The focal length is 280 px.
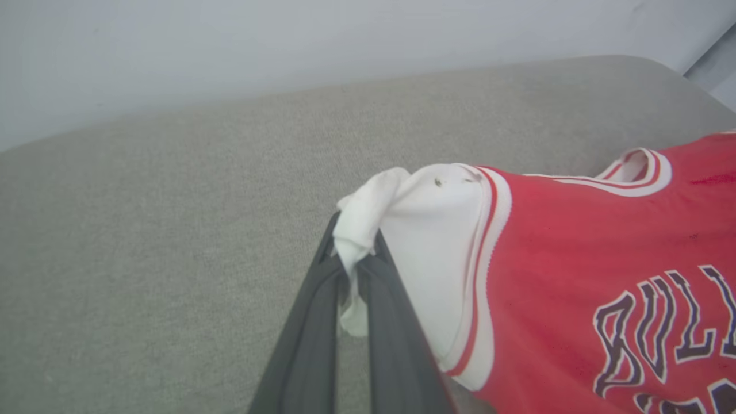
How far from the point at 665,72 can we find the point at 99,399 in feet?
2.652

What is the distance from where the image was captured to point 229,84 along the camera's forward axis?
47.5 centimetres

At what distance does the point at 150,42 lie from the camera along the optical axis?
39.2 cm

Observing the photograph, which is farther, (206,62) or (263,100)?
(206,62)

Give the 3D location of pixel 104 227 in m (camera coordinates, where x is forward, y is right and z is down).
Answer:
(0.230, -0.221, 0.025)

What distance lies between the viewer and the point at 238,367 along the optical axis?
0.178 m

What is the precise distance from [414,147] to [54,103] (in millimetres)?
558

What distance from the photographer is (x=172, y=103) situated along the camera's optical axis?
1.545ft

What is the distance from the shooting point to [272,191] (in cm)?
25.4

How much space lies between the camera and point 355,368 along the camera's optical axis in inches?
6.93

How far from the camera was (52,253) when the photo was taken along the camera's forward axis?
217 mm

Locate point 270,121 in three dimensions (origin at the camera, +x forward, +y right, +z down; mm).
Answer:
(315, -107, -86)

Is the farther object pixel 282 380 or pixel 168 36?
pixel 168 36

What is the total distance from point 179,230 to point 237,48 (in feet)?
1.094

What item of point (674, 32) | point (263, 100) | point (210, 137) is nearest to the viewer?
point (210, 137)

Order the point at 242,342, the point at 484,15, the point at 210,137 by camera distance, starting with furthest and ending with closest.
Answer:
1. the point at 484,15
2. the point at 210,137
3. the point at 242,342

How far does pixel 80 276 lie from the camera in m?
0.207

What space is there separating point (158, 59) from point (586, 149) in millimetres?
585

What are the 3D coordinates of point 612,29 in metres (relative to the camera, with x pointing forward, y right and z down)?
(0.629, 0.577, -0.398)

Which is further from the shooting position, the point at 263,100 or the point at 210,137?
the point at 263,100

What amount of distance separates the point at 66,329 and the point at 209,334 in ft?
0.342

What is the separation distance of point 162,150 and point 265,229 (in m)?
0.158

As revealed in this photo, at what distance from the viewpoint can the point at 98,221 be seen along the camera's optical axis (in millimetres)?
234
